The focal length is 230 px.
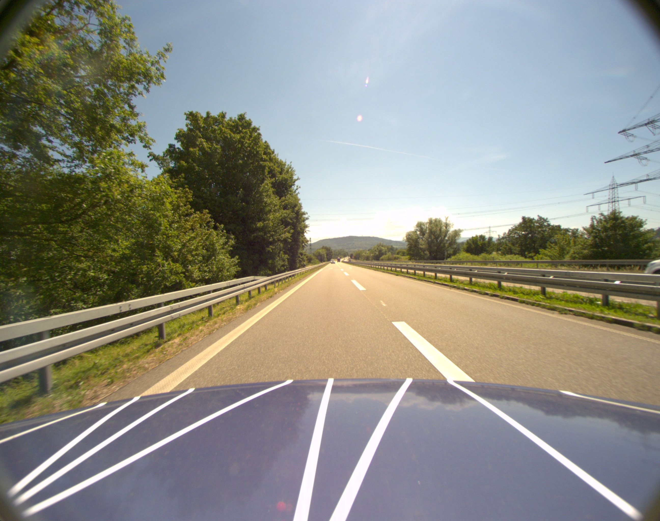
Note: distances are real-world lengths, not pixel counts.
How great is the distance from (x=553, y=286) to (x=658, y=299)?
2.16m

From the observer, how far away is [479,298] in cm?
916

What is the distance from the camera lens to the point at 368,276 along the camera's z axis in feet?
70.1

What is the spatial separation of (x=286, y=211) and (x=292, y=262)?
6.32 meters

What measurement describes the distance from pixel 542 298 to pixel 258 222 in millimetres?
17853

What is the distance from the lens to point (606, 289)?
19.4 feet

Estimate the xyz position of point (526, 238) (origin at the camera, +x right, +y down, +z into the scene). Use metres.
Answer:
(45.60, -5.73, 54.14)

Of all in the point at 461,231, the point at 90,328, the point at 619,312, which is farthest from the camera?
the point at 461,231

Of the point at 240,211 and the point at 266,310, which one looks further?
the point at 240,211

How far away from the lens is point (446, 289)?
1200 centimetres

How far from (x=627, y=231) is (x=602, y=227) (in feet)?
6.01

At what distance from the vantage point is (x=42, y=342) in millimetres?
2891

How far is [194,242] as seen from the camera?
10769mm

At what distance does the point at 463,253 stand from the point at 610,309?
235 ft

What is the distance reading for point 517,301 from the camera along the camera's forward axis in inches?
300

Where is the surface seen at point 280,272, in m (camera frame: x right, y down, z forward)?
(-4.81, 0.88, 21.90)

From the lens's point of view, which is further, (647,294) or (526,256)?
(526,256)

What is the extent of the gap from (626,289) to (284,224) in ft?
76.1

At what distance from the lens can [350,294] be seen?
36.5 ft

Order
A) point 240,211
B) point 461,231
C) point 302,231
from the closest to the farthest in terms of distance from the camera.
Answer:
1. point 240,211
2. point 302,231
3. point 461,231

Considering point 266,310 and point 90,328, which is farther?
point 266,310

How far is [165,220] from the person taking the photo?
8.74 metres

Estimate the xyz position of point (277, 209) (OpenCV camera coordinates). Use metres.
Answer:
(-4.75, -4.68, 20.34)
